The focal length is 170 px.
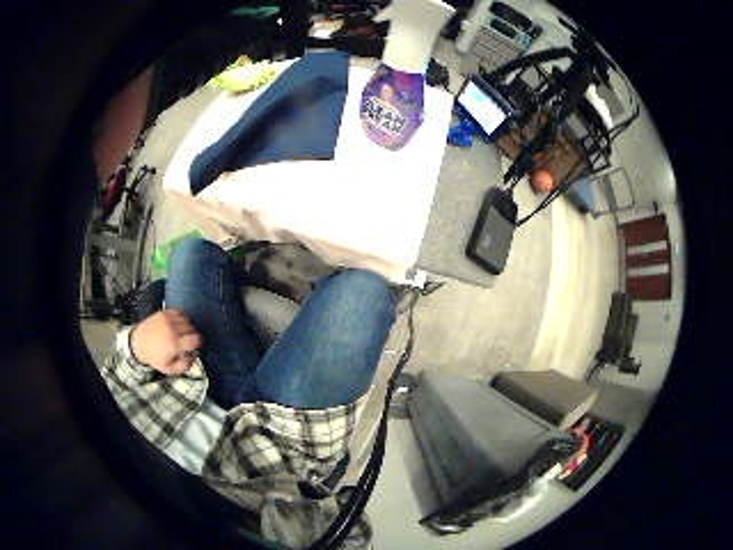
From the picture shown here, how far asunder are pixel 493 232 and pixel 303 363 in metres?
0.351

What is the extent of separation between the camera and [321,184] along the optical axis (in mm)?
243

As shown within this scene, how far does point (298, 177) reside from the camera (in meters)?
0.240

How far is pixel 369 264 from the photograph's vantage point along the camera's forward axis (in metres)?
0.279

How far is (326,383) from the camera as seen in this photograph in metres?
0.218

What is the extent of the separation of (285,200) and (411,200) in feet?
0.631

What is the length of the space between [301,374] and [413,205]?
0.306 metres

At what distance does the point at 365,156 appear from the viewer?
24.7cm

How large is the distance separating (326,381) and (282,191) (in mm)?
296

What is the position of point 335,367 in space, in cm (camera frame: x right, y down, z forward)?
(-5.3, 15.0, 22.6)

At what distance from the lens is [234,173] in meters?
0.231

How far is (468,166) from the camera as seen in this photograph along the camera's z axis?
0.265m

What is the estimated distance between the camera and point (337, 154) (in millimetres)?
244

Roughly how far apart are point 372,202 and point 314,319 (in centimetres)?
20.1

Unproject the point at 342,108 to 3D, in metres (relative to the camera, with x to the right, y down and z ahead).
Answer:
(-0.053, -0.280, 0.237)

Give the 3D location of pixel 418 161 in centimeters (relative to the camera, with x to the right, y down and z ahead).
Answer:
(7.5, -16.9, 25.0)

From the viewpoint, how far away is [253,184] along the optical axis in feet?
0.761

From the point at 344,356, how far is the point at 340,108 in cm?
40.4
